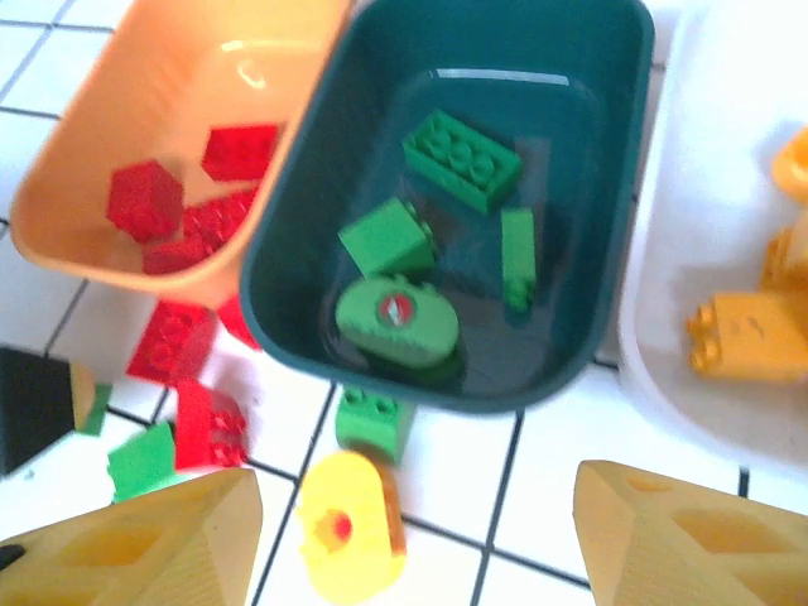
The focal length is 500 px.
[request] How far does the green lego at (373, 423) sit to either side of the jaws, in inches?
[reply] Left 0.7 in
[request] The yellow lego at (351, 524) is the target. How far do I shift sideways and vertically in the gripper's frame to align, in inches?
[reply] Left 1.0 in, then down 4.2 in
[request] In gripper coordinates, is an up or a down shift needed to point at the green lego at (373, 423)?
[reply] Down
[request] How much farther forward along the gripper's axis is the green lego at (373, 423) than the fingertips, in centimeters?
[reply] 11.6 cm
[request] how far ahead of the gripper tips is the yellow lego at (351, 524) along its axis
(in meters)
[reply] 0.082 m
